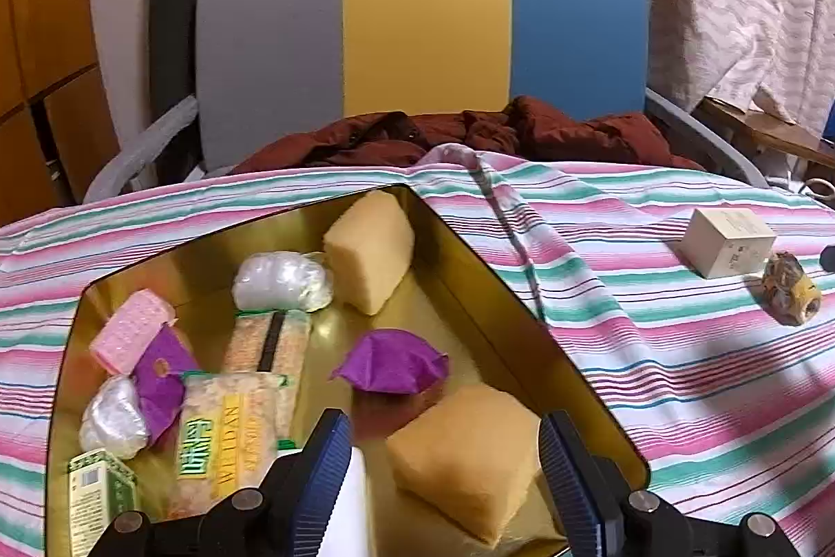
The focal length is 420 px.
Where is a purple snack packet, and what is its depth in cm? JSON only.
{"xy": [394, 362], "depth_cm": 22.3}
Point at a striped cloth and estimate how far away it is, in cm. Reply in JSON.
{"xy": [799, 424], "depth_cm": 22.8}
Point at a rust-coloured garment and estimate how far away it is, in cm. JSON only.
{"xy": [528, 129], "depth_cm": 72.2}
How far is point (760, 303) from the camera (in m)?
0.332
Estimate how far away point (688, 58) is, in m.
0.831
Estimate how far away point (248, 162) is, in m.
0.686
